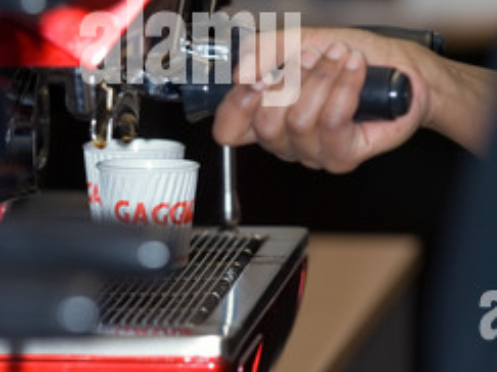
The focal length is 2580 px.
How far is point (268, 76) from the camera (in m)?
1.690
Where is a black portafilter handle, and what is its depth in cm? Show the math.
Location: (373, 93)
Edge pixels: (183, 105), (442, 52)
Apparent size = √((442 − 183)² + (105 − 52)²) = 264 px
Physical size ≈ 16.5 cm
Distance = focal length × physical size / apparent size = 2580 × 16.5 / 264 = 161.2 cm
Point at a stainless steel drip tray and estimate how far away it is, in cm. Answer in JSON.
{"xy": [176, 301], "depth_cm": 157.2}
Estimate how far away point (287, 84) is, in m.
1.704
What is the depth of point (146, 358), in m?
1.497
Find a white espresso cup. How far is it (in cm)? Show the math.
Location: (152, 197)
Edge pixels: (99, 164), (193, 219)
Apparent size = √((193 − 99)² + (219 − 164)²) = 109 px
Physical size ≈ 6.8 cm
Distance = focal length × physical size / apparent size = 2580 × 6.8 / 109 = 161.0 cm
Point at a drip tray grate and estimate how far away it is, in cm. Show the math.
Location: (181, 287)
Edge pixels: (101, 328), (260, 244)
Apparent size = √((260 − 101)² + (328 − 244)²) = 180 px
Physical size ≈ 11.1 cm
Distance = focal length × physical size / apparent size = 2580 × 11.1 / 180 = 159.1 cm
